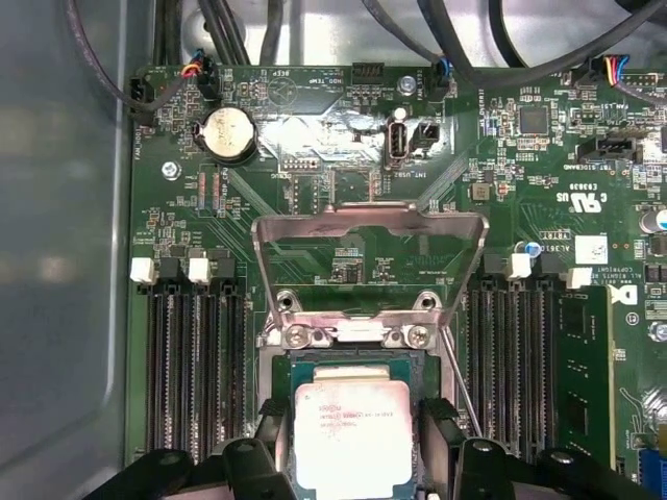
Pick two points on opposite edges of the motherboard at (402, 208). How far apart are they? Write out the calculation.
Real size: about 12.9 cm
Opposite edges: (395, 392), (408, 67)
Size in pixels = sqrt((408 - 395)^2 + (392 - 67)^2) = 325 px
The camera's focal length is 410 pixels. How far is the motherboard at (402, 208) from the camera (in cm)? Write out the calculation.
Distance = focal length * real size / size in pixels = 410 * 12.9 / 325 = 16.3 cm
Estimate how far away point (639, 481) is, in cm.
16.2
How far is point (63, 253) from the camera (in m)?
0.128
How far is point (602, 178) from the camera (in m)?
0.167
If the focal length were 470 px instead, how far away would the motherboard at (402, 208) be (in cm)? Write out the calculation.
Distance = focal length * real size / size in pixels = 470 * 12.9 / 325 = 18.7 cm
